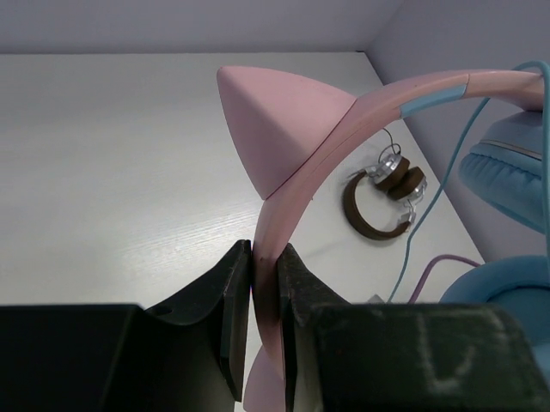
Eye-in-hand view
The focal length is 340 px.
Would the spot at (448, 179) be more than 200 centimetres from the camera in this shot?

No

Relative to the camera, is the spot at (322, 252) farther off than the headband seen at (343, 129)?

Yes

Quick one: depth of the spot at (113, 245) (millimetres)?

462

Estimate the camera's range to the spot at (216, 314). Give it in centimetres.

7.1

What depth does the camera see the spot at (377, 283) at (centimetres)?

62.4

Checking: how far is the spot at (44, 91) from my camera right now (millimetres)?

504

